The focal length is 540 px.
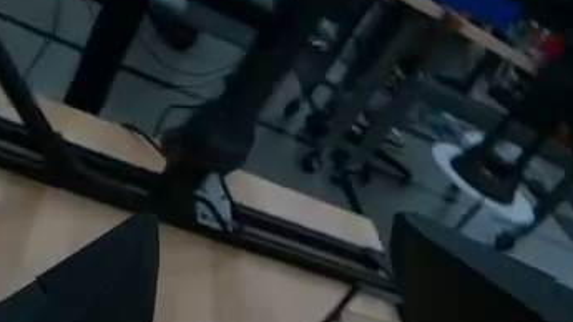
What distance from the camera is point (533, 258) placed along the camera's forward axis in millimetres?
3306

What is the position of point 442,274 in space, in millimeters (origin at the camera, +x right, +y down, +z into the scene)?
(24, 18, 89)

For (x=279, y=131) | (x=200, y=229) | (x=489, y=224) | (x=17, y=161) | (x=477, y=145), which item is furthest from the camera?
(x=489, y=224)

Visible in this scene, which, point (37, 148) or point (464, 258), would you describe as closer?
point (464, 258)

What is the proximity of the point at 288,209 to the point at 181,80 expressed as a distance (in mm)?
2113

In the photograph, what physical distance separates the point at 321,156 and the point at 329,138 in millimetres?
105

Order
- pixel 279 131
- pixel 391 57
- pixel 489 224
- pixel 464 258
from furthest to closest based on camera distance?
pixel 489 224
pixel 279 131
pixel 391 57
pixel 464 258

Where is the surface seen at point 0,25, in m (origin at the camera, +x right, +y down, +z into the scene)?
(-1.253, -0.594, 2.221)

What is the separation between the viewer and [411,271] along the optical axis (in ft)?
0.330

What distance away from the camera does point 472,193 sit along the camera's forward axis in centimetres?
183.2

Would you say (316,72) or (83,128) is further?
(316,72)

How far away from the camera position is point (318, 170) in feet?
9.425

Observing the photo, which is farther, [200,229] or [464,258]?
[200,229]

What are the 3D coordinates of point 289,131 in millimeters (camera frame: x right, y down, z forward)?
(9, -168, 3093)

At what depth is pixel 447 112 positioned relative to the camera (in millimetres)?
2705

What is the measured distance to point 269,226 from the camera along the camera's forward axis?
0.775 meters

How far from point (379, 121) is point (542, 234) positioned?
1.629 meters

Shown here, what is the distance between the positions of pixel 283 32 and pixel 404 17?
2133mm

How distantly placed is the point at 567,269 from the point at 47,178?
3.456m

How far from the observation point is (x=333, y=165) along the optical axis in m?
2.941

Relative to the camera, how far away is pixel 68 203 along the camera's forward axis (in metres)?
0.622

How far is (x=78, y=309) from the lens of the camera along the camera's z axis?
0.211 ft

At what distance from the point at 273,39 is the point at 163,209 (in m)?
0.269
